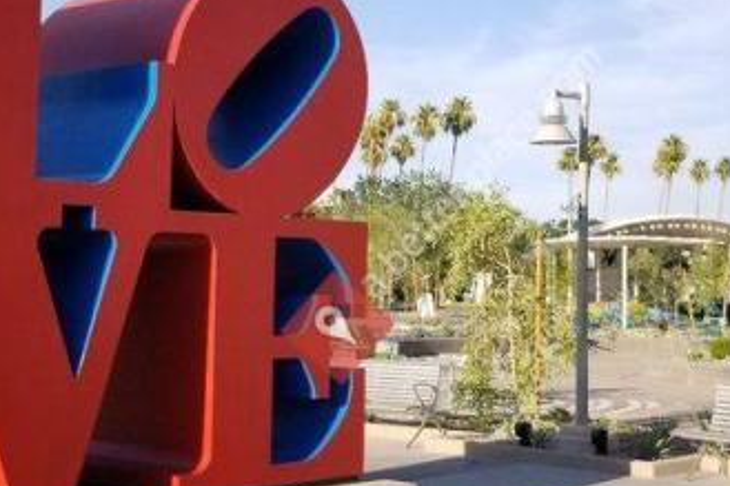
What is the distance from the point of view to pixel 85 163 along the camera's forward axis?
8.42 metres

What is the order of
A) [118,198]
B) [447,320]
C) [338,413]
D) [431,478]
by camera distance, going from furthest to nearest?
[447,320] → [431,478] → [338,413] → [118,198]

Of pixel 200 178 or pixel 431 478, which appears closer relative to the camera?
pixel 200 178

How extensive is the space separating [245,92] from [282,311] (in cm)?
173

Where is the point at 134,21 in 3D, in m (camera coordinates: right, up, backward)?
(-1.62, 1.56, -9.03)

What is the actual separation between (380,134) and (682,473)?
6441cm

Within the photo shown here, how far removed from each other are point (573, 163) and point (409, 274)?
35.2m

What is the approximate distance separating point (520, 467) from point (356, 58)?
581 centimetres

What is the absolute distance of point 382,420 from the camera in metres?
16.9

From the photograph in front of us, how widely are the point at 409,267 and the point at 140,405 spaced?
39575mm

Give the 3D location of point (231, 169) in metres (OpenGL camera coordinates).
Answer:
(-0.93, 0.51, -8.95)

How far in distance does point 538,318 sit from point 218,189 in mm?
8547

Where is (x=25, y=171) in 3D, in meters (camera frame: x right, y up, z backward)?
(-1.98, 0.42, -7.56)

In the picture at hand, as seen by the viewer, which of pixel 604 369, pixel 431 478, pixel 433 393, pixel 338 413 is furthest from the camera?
pixel 604 369

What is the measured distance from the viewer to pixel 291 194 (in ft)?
30.4

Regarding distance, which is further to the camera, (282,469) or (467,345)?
(467,345)

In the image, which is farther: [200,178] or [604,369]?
[604,369]

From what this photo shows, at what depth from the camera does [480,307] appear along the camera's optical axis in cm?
1723

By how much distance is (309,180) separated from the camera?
935 cm

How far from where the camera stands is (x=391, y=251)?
4318 centimetres

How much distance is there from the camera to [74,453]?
7.85 meters

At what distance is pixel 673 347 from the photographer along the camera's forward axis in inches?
1210

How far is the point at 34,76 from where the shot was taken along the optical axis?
300 inches
